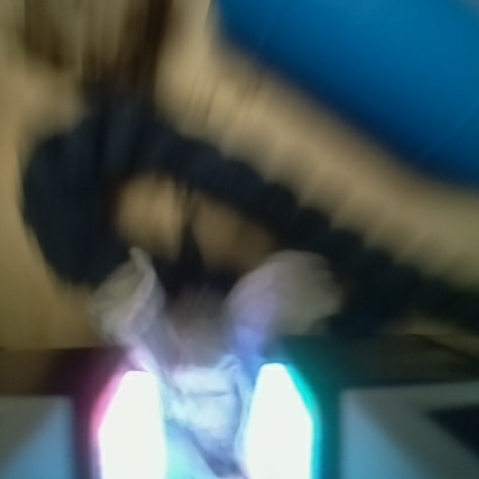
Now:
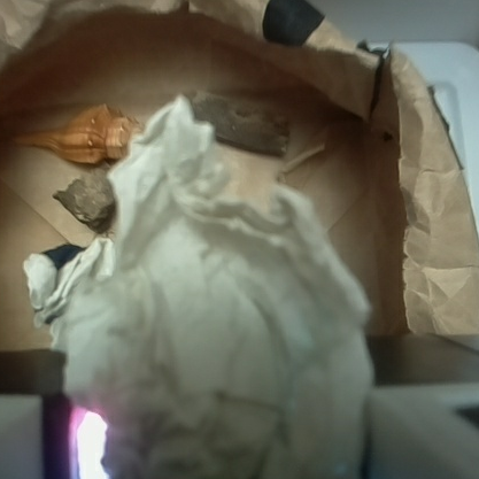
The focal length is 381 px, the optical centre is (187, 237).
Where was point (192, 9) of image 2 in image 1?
out of view
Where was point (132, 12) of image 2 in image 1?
out of view
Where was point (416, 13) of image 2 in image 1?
out of view
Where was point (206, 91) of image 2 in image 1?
out of view
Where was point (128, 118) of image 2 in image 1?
out of view
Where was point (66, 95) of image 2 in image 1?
out of view
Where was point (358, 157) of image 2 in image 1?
out of view
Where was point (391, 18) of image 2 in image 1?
out of view
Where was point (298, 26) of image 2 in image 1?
out of view
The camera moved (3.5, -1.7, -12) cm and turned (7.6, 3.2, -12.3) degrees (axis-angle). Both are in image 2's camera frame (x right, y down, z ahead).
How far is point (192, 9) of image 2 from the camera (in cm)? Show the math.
Same point in image 1: out of view, so can't triangulate
Estimated depth ≈ 15.2 cm
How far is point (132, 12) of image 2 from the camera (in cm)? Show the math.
Same point in image 1: out of view, so can't triangulate
Estimated depth ≈ 15.1 cm
